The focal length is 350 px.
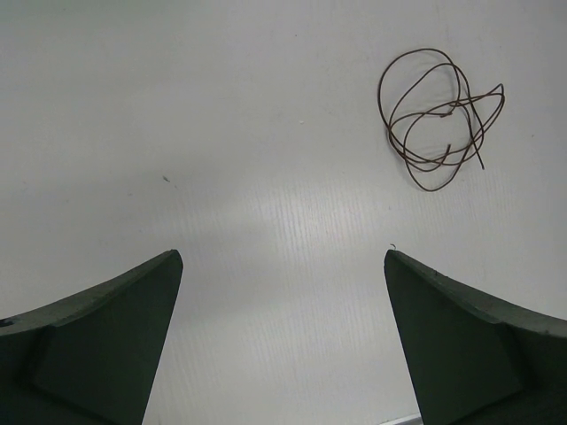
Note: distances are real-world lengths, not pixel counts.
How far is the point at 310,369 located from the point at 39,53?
368 millimetres

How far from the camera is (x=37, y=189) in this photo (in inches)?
11.49

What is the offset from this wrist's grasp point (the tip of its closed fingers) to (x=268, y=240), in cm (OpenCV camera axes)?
(-0.3, 0.0, 16.8)

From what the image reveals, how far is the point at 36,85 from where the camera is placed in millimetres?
291

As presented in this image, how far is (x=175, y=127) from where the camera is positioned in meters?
0.305

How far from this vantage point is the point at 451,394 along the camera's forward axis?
0.088 metres

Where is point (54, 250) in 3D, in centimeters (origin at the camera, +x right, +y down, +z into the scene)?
(-18.6, 2.4, 29.4)

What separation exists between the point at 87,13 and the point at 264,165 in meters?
0.199

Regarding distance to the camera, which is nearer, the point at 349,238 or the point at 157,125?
the point at 157,125

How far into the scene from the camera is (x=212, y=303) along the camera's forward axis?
311mm

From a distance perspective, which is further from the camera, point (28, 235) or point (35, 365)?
point (28, 235)

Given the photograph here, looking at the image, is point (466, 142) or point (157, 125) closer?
point (157, 125)

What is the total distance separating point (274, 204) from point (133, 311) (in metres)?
0.222

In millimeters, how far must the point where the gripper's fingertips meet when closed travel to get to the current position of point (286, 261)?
172

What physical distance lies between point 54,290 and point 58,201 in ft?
0.251

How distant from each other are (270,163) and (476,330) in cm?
25.8

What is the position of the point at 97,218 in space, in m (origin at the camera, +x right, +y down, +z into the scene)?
(-0.152, -0.003, 0.298)

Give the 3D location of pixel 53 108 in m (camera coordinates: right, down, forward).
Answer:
(-0.187, -0.097, 0.293)

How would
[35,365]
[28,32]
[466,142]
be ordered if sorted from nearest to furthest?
[35,365] < [28,32] < [466,142]

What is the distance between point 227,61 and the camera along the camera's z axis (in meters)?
0.311

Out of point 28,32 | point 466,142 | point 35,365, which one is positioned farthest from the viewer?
point 466,142

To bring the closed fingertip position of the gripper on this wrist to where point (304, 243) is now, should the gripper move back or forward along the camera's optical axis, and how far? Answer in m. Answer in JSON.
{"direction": "forward", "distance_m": 0.172}

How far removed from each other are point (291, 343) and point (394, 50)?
30.2 centimetres

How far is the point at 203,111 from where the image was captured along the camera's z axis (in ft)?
1.011

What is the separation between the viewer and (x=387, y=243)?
33.2cm

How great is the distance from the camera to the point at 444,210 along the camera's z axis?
1.114 ft

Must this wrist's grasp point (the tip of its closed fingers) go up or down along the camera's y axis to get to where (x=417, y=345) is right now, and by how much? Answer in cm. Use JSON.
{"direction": "down", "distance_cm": 2.3}
